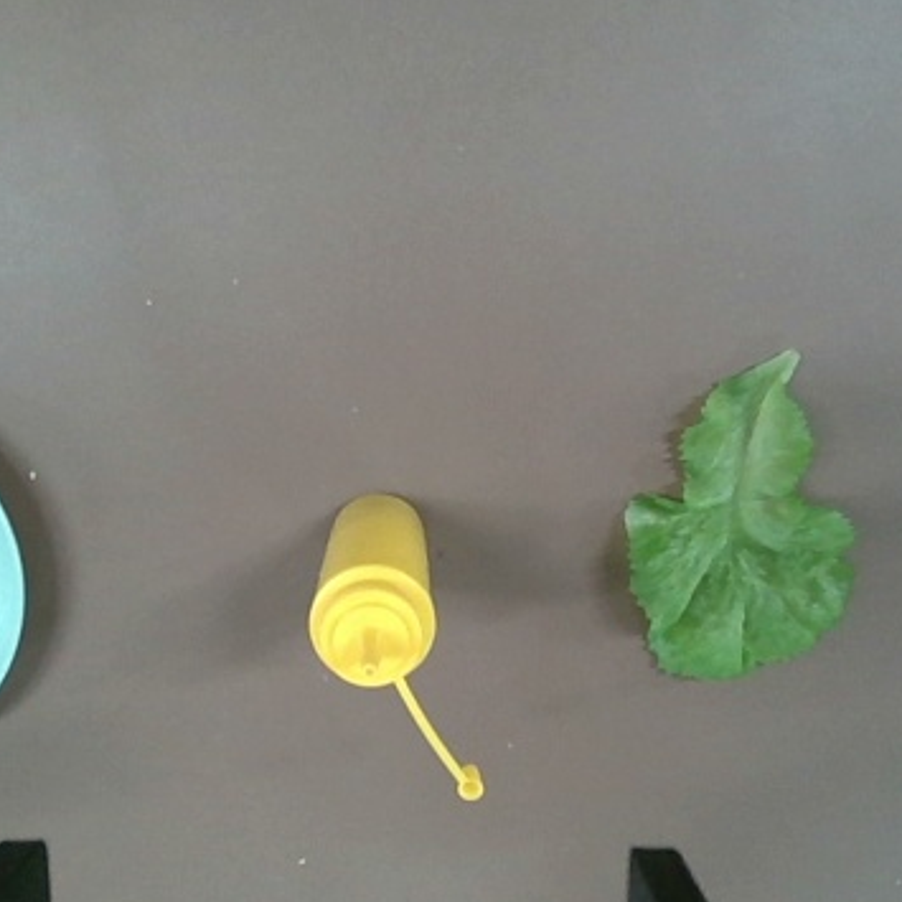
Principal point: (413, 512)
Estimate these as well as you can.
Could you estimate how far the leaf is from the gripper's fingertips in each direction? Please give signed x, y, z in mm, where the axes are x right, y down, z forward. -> (179, -29, 337)
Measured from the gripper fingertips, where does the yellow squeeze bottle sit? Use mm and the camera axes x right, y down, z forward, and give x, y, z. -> (-3, -25, 191)
